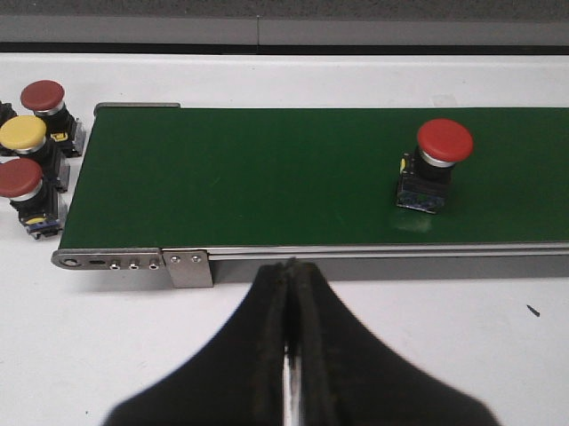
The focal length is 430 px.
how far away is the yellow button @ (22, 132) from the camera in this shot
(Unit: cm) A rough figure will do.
38 centimeters
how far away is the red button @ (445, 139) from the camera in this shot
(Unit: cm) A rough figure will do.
32 centimeters
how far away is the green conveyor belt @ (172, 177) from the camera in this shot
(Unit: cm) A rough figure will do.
37 centimeters
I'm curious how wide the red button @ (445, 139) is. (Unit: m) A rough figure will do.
0.04 meters
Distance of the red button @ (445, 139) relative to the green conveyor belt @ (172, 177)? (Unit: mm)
218 millimeters
